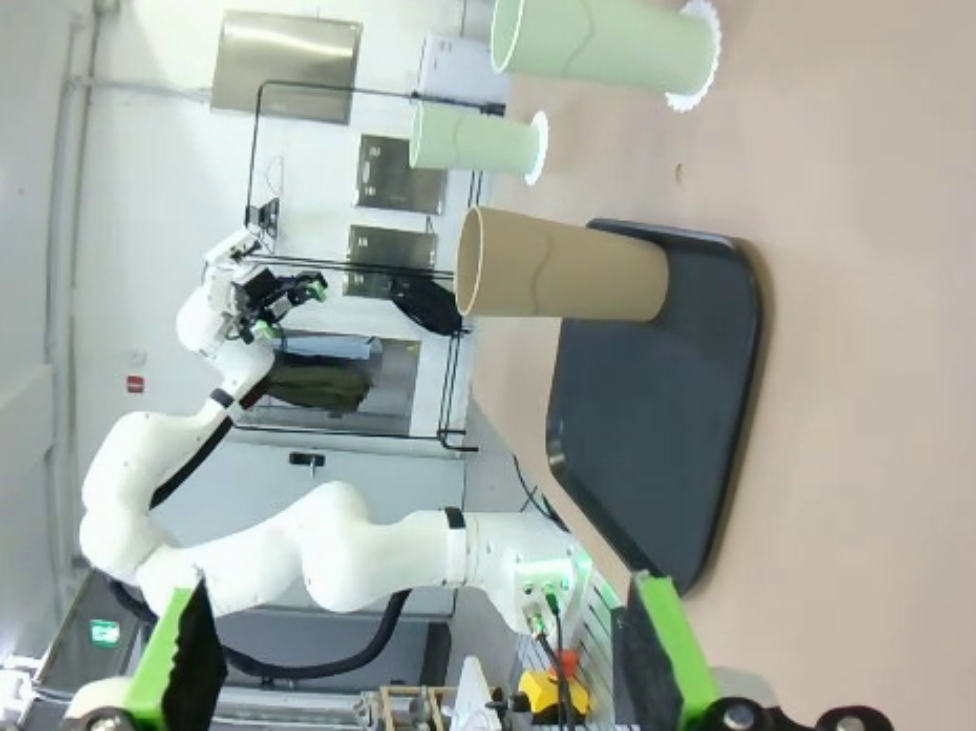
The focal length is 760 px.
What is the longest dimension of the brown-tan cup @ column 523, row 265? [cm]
Approximately 17.0 cm
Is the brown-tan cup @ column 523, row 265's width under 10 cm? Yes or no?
Yes
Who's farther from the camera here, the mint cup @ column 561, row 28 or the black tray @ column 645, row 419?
The black tray
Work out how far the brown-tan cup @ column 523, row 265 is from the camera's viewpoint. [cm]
Approximately 54.6 cm
